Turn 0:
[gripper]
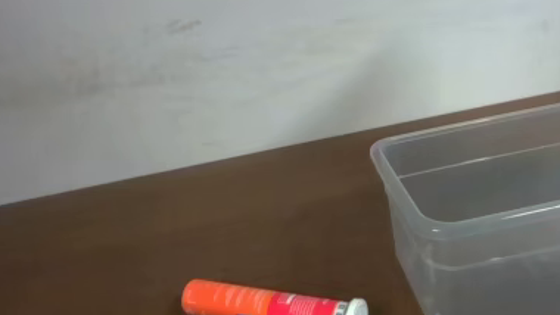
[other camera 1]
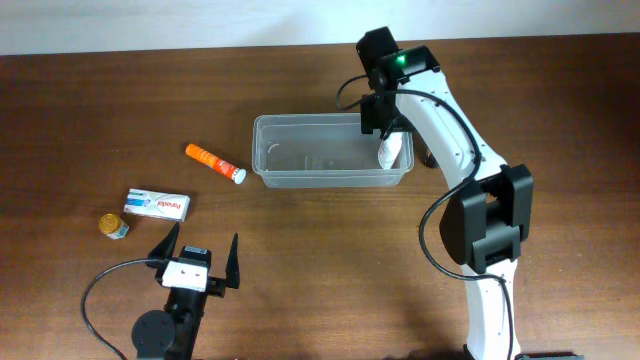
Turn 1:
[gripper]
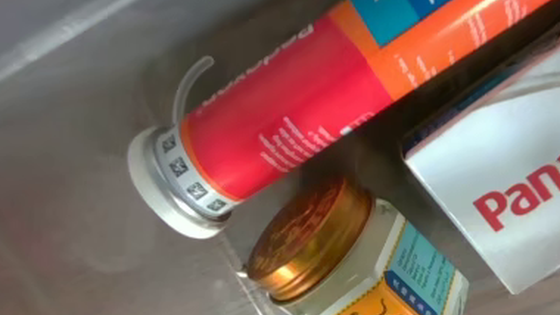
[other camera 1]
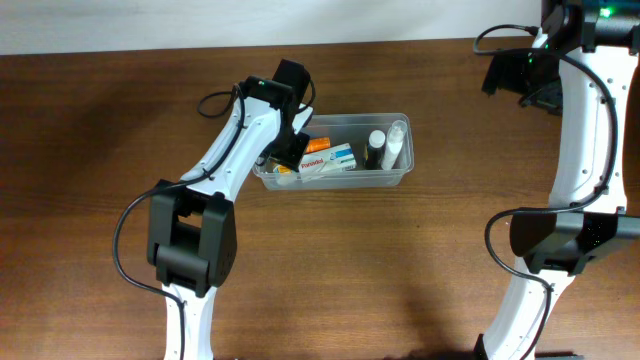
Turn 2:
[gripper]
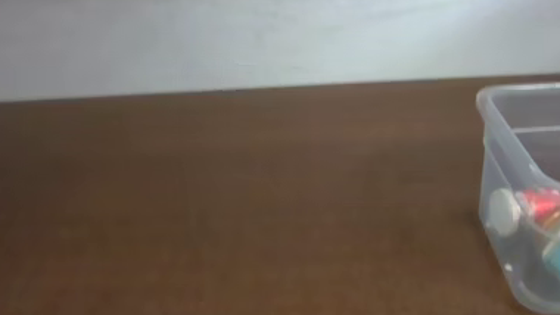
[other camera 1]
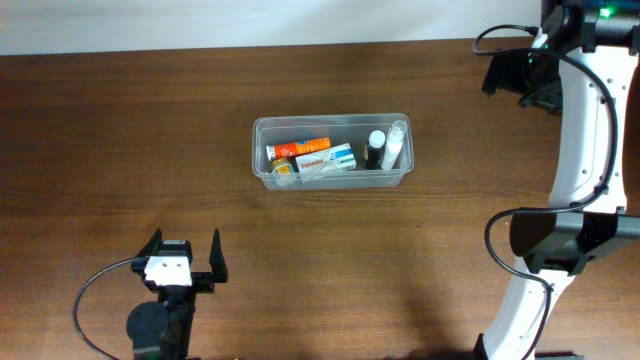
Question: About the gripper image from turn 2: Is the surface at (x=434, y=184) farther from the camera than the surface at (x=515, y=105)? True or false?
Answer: true

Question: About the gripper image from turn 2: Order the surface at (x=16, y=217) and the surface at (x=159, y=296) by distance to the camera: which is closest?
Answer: the surface at (x=159, y=296)

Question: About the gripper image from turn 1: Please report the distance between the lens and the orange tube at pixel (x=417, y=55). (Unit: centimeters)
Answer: 10.5 cm

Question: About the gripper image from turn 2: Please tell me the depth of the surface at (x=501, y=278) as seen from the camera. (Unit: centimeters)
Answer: 29.9 cm

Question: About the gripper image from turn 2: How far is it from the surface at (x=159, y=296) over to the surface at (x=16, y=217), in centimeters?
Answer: 18.1 cm

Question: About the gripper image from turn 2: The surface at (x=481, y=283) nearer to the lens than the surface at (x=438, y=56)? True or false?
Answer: true

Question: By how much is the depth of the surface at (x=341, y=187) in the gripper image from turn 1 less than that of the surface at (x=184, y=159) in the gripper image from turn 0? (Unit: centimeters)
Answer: 52.8 cm

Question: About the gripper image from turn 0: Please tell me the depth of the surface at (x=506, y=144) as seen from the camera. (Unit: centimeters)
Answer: 36.2 cm

